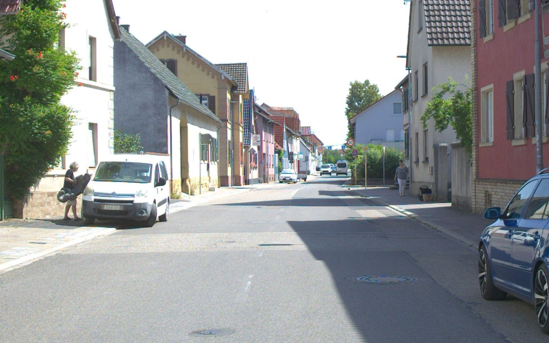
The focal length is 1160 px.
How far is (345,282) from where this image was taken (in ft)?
46.8

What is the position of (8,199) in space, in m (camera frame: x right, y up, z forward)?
(-6.54, -0.69, 28.48)

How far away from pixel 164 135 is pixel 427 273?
35.4 m

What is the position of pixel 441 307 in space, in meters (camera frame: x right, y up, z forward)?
(1.70, -1.38, 11.87)

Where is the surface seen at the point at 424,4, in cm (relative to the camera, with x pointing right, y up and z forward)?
(652, 720, 5055)

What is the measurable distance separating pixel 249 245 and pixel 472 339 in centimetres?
1059

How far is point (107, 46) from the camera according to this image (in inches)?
1426

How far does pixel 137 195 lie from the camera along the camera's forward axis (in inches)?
1094

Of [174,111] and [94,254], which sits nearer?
[94,254]

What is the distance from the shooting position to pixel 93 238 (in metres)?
23.0

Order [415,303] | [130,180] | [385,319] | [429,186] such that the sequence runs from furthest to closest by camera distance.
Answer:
[429,186] → [130,180] → [415,303] → [385,319]

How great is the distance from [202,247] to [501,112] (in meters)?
13.6

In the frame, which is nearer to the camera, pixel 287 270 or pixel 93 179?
pixel 287 270

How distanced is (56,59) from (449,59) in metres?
19.0

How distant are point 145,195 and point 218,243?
704 cm

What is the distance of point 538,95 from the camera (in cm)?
2586

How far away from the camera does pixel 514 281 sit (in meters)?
11.7

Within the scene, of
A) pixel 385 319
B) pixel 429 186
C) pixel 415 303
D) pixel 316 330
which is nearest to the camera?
pixel 316 330

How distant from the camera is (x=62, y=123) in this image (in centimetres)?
2906

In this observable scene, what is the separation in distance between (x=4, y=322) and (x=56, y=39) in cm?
1903

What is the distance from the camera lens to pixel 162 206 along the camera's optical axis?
28.2 meters

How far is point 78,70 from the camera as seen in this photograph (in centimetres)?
3016

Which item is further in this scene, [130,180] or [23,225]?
[130,180]
